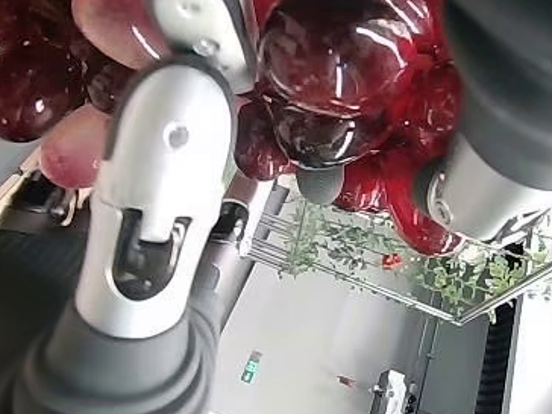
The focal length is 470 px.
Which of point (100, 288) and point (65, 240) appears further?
point (65, 240)

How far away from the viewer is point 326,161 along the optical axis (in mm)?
128

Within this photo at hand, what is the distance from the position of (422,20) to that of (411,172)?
1.51 inches

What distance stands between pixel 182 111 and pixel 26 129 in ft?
0.246

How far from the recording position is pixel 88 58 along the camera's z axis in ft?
0.450

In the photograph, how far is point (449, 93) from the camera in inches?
4.29

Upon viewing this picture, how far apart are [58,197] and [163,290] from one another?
7.2 centimetres

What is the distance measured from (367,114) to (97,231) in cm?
6.4

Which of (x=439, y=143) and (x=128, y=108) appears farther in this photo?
(x=439, y=143)

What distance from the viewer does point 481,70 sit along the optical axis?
6.4 centimetres

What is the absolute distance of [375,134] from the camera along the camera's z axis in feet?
0.396

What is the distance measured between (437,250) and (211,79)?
0.083 meters

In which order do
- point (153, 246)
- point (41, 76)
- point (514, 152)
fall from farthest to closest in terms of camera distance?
point (41, 76) → point (153, 246) → point (514, 152)

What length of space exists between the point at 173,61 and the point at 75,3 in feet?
0.162

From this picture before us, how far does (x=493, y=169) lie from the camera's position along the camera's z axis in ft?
0.252

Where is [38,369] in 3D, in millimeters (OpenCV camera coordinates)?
(-51, 36, 116)

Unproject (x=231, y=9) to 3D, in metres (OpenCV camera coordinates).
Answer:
(-0.009, -0.040, 0.098)

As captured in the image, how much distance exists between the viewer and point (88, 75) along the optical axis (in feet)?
0.458

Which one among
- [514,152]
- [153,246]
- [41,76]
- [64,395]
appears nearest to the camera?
[514,152]

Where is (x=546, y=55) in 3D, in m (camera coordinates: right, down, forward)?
(0.034, -0.020, 0.055)

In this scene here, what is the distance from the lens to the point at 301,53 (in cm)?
10.4

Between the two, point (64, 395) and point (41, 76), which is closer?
point (64, 395)

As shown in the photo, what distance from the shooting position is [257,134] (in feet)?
0.453
